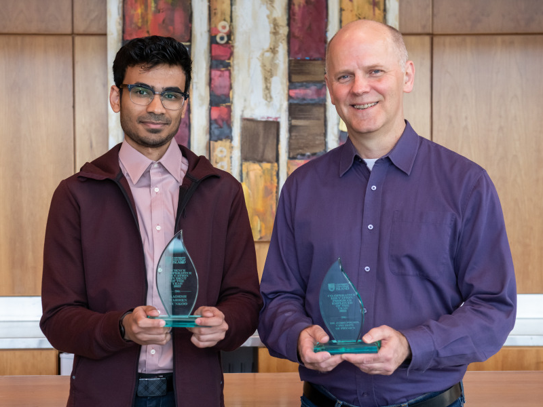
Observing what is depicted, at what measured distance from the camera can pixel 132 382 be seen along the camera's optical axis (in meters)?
1.52

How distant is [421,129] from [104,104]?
5.70ft

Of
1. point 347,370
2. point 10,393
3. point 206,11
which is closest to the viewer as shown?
point 347,370

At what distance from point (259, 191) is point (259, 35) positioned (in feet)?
2.69

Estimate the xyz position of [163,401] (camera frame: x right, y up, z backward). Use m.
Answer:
(-0.28, -0.51, -1.55)

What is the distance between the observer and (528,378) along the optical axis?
2367 millimetres

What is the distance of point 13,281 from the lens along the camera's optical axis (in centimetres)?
329

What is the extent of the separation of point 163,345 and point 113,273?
229 mm

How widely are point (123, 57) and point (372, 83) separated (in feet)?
2.33

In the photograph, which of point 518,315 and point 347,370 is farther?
point 518,315

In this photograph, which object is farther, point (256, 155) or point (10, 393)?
point (256, 155)

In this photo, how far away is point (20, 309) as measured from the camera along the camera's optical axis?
3.30 metres

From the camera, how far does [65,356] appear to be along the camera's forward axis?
293 centimetres

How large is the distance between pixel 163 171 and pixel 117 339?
487 mm

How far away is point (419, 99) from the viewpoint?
3.35m

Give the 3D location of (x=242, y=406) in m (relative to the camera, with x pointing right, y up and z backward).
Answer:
(-0.10, -0.70, -2.09)

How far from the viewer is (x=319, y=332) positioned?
4.41ft

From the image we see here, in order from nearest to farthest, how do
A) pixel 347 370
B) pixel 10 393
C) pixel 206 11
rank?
pixel 347 370 → pixel 10 393 → pixel 206 11

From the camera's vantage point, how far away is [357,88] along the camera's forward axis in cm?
144

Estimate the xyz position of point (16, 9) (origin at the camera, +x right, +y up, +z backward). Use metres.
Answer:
(-1.36, 1.04, -3.24)

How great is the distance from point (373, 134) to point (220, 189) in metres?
0.45

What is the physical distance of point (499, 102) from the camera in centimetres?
336

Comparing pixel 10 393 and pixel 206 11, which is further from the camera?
pixel 206 11
